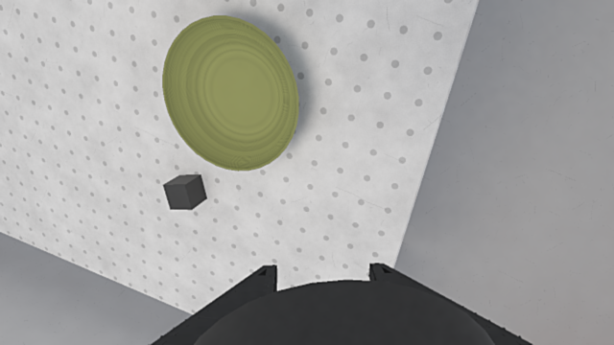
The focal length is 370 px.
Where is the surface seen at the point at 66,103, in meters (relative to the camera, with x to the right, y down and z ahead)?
(-0.369, -0.107, 0.574)

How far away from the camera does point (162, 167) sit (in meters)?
0.556

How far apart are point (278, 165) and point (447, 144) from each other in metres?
0.658

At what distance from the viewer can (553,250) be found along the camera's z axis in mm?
1004

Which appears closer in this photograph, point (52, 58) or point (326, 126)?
point (326, 126)

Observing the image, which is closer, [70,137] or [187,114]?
[187,114]

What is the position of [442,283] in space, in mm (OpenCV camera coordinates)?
(418, 341, 1153)

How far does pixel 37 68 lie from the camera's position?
568 mm

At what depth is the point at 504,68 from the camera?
2.914 feet

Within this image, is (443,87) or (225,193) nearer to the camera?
(443,87)

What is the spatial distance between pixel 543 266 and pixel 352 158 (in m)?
0.877

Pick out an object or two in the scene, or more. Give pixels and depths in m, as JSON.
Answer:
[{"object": "cube", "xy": [185, 192], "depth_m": 0.507}, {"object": "bowl", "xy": [230, 93], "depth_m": 0.467}]

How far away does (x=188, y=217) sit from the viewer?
1.887 ft

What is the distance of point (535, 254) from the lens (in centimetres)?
102.4

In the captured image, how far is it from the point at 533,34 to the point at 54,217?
3.495ft

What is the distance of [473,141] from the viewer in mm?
971

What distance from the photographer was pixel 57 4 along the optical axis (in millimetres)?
512

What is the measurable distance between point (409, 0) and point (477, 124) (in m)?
0.676
